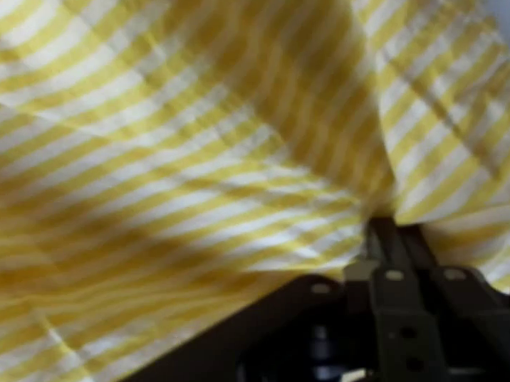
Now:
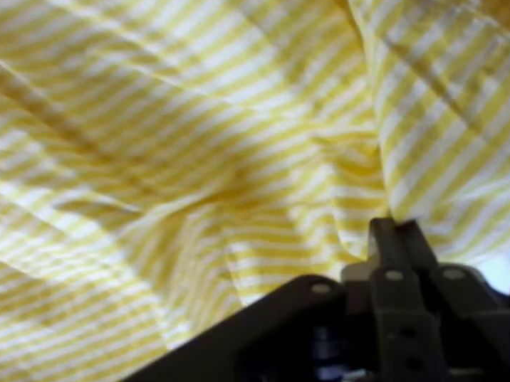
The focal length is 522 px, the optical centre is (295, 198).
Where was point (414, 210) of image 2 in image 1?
moved
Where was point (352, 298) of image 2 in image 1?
on the gripper
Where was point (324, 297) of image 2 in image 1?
on the gripper
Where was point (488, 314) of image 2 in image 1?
on the gripper
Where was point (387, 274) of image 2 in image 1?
on the gripper
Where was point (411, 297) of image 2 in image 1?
on the gripper
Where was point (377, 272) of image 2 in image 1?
on the gripper
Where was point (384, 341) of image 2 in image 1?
on the gripper
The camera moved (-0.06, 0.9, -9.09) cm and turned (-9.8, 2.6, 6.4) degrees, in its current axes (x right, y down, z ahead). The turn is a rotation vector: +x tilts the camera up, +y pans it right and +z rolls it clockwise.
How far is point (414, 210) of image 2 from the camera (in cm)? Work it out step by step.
In image 1: it moved, so can't triangulate
Depth by eye ≈ 15.8 cm
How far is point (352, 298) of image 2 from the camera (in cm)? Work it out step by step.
In image 1: it moves with the camera, so can't triangulate
Depth by eye ≈ 12.5 cm
